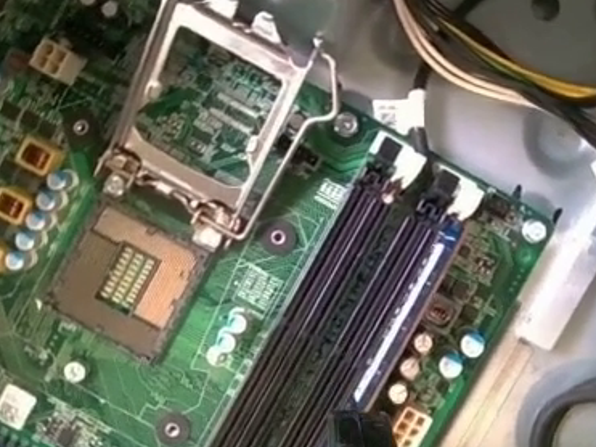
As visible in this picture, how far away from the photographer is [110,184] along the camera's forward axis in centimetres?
21.2

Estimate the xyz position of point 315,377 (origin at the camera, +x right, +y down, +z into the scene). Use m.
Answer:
(0.006, 0.051, 0.209)

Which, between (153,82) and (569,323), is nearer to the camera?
(153,82)

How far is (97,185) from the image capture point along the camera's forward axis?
0.699ft

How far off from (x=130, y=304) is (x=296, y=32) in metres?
0.10

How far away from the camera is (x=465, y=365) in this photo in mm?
214

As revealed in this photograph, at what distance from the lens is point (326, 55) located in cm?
18.5

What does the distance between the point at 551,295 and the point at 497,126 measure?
0.06m

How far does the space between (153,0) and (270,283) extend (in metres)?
0.10

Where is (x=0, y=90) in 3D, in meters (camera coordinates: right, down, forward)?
(-0.098, -0.044, 0.211)

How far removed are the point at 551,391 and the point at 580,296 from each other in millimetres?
38

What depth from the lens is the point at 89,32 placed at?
208 millimetres

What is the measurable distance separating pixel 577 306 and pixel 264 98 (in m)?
0.13

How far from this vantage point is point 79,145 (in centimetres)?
21.3

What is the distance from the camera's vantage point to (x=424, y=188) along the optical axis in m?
0.20

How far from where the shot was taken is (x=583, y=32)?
219 mm

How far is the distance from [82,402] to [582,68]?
208 millimetres

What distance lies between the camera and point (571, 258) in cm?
21.7

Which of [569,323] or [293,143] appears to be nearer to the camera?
[293,143]

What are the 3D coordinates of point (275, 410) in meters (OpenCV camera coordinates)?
(-0.007, 0.062, 0.210)

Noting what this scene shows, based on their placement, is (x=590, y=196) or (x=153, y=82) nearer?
(x=153, y=82)
